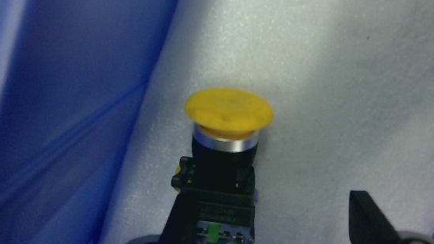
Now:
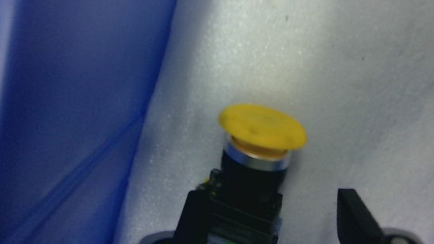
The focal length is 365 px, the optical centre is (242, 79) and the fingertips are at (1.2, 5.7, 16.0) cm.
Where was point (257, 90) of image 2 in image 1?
[261, 64]
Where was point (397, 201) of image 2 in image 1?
[394, 181]
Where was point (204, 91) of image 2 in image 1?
[209, 62]
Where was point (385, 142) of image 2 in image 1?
[385, 121]
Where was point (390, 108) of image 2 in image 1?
[392, 88]
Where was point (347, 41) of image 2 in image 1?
[354, 20]
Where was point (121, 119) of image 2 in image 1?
[125, 78]
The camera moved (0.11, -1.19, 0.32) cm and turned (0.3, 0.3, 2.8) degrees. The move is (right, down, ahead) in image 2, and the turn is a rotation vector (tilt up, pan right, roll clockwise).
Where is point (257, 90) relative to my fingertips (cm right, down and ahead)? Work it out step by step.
Same point in image 1: (261, 64)
Lens distortion: small
Without the rotation = (261, 64) rotated by (-0.3, -0.3, -2.8) degrees = (258, 65)
Shift in y = 65 - 90 = -25 px
Pixels from centre = 65 - 79 = -14 px
Depth = (focal length * move down - pixels from centre * move ahead) / shift = (365 * (-1.19) - (-14) * 0.32) / (-25) = (-434.35 - (-4.48)) / (-25) = -429.87 / (-25) = 17.2 cm
Right of the camera = (x - centre x) * depth / focal length = (257 - 242) * 17.2 / 365 = 0.7 cm
Down from the camera = (y - centre y) * depth / focal length = (90 - 79) * 17.2 / 365 = 0.5 cm
Offset = (right, down, depth) - fingertips = (0.7, 0.5, 17.2) - (1.2, 5.7, 16.0) = (-0.5, -5.2, 1.2) cm
Would the fingertips close on that exact spot? no
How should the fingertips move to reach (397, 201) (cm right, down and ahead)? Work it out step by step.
Same point in image 1: (394, 181)
Lens distortion: small
Without the rotation = (394, 181) rotated by (-0.3, -0.3, -2.8) degrees = (397, 175)
Shift in y = 175 - 201 = -26 px
Pixels from centre = 175 - 79 = 96 px
Depth = (focal length * move down - pixels from centre * move ahead) / shift = (365 * (-1.19) - 96 * 0.32) / (-26) = (-434.35 - 30.72) / (-26) = -465.07 / (-26) = 17.9 cm
Right of the camera = (x - centre x) * depth / focal length = (397 - 242) * 17.9 / 365 = 7.6 cm
Down from the camera = (y - centre y) * depth / focal length = (201 - 79) * 17.9 / 365 = 6.0 cm
Offset = (right, down, depth) - fingertips = (7.6, 6.0, 17.9) - (1.2, 5.7, 16.0) = (6.4, 0.3, 1.9) cm
Would the fingertips close on that exact spot? no
